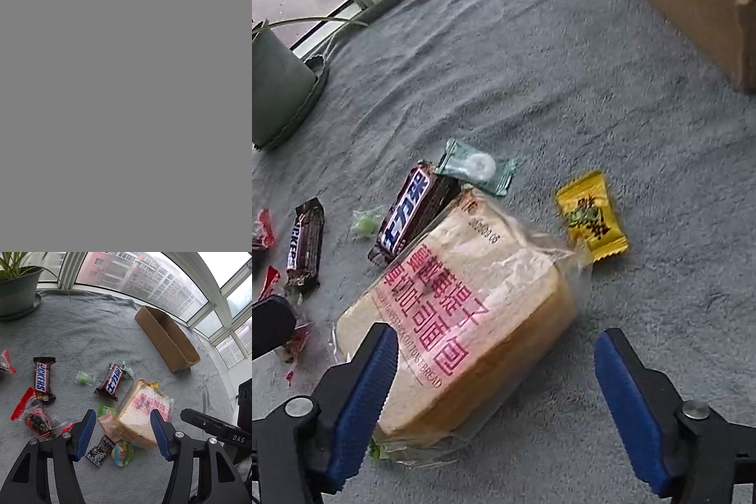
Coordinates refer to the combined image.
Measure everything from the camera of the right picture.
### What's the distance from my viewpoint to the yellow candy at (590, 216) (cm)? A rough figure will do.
It's about 18 centimeters away.

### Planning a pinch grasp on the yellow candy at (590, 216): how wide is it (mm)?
It's about 25 millimeters across.

